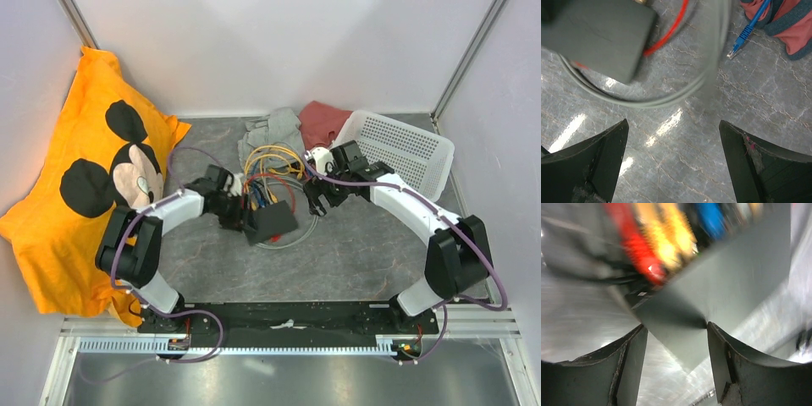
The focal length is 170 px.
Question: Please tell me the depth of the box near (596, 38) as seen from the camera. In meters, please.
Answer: 0.219 m

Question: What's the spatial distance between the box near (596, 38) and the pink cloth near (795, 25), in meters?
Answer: 0.244 m

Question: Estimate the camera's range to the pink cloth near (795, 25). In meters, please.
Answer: 0.186 m

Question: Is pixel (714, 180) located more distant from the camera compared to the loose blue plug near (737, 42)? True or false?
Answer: true

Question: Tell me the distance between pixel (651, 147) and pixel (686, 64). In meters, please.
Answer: 0.148 m

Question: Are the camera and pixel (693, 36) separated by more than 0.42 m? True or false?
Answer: false

